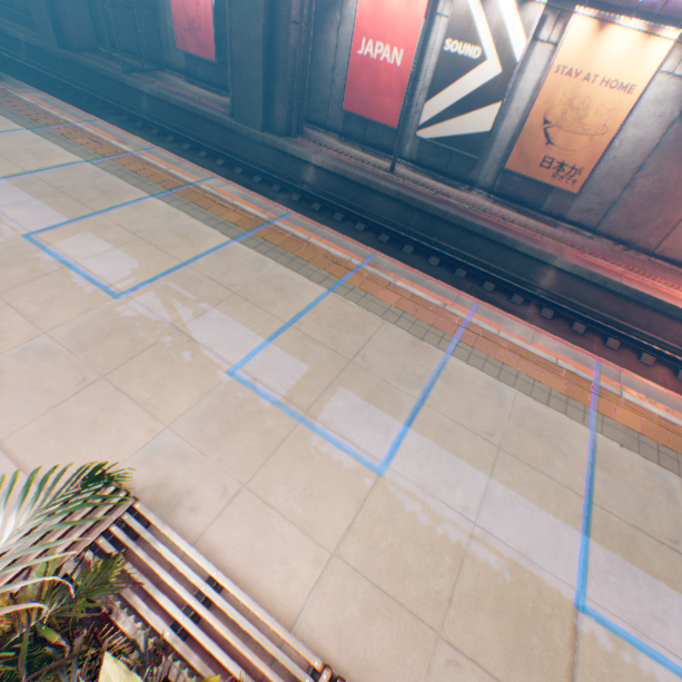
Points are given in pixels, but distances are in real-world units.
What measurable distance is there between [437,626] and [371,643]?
2.75ft

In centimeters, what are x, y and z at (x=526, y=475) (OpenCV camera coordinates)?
(305, 221, 585)

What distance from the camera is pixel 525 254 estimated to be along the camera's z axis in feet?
40.2

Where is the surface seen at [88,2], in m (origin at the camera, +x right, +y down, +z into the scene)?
(-13.13, -17.60, 18.51)

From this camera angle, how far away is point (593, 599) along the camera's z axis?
4.73 m

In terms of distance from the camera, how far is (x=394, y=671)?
12.8 ft

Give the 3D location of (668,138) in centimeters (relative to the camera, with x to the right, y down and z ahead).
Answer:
(1004, -622, 1089)

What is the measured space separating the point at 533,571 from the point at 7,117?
18973mm

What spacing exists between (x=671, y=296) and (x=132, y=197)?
16.4 meters

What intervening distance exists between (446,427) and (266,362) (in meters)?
3.44

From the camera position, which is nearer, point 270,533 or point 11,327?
point 270,533

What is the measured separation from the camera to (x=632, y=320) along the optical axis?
11.5 meters

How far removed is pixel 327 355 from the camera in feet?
22.8

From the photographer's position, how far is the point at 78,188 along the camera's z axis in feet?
31.6

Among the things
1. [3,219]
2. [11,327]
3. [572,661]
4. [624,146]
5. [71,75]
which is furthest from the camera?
[71,75]

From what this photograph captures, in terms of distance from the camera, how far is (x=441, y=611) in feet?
14.3

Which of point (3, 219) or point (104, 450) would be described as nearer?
point (104, 450)

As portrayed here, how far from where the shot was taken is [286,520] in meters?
4.76

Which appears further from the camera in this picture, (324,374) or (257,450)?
(324,374)

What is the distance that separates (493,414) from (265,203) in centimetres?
877

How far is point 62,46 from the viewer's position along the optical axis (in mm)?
19029

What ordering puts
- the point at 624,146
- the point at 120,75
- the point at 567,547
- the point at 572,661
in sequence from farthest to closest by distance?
the point at 120,75
the point at 624,146
the point at 567,547
the point at 572,661

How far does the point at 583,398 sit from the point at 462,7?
12.4m
